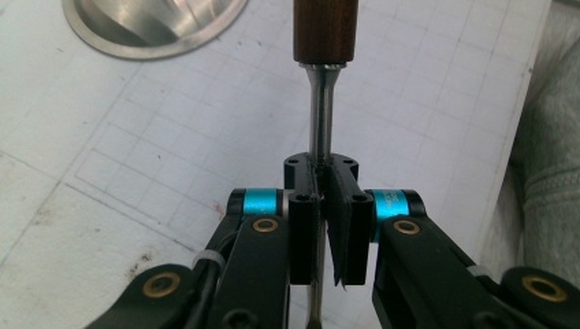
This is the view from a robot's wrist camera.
- Compare the depth of the wooden handle located at <326, 30> and pixel <7, 135>. Which is farther?
- Pixel <7, 135>.
- what is distance of pixel <419, 139> to the camera
Measure in cm.
- 18.6 cm.
- ok so pixel <528, 155> and pixel <92, 272>, which one is further away from the camera in this shot
- Pixel <528, 155>.
- What's the distance from my viewpoint to pixel <294, 136> in cm?
- 18.9 cm.
- How far is pixel <535, 235> from me, looking through this camera in cm?
- 19.0 cm.
- How far from pixel <294, 136> is the wooden handle located at <326, 30> in cm?
- 10.3 cm.
